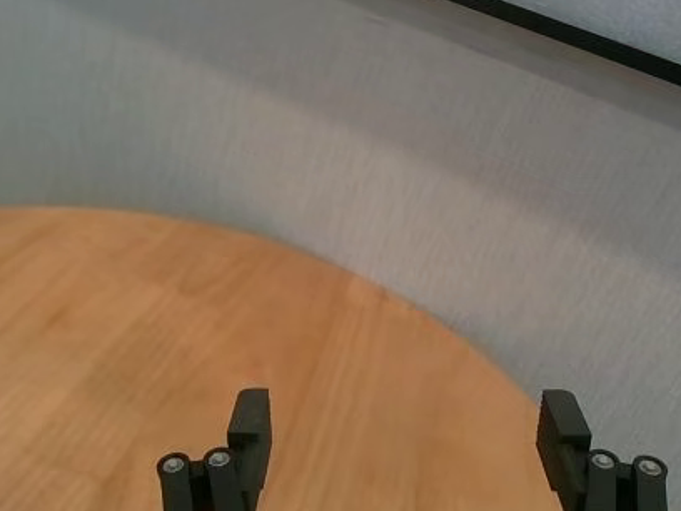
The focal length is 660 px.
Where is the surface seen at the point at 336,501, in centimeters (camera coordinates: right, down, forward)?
(-0.2, 13.4, 36.3)

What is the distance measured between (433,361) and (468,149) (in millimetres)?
160

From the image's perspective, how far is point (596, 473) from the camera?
136 mm

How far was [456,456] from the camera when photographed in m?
0.415

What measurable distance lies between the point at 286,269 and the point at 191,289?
8.6 centimetres

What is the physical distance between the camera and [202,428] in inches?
15.14

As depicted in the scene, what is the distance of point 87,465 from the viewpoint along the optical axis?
34.4 cm

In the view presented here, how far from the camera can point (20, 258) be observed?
472 millimetres

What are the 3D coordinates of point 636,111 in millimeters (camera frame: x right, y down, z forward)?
(194, -95, 421)

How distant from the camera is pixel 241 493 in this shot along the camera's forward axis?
0.443 feet

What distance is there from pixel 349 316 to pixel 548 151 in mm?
193

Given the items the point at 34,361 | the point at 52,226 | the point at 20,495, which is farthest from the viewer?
the point at 52,226

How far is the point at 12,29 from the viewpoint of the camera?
647 millimetres

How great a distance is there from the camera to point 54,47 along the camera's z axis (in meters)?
0.631

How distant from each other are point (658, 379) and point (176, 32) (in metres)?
0.478

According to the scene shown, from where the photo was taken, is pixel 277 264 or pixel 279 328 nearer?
pixel 279 328

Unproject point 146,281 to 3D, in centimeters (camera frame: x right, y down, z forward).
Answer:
(-14.2, 1.9, 48.6)

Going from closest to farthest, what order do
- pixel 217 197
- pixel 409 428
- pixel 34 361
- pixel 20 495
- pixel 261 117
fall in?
pixel 20 495, pixel 34 361, pixel 409 428, pixel 261 117, pixel 217 197

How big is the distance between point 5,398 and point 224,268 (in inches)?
7.73

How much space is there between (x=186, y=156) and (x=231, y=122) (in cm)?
6.4

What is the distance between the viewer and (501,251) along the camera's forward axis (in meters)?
0.502

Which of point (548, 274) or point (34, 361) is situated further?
point (548, 274)

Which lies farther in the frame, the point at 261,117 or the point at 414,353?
the point at 261,117
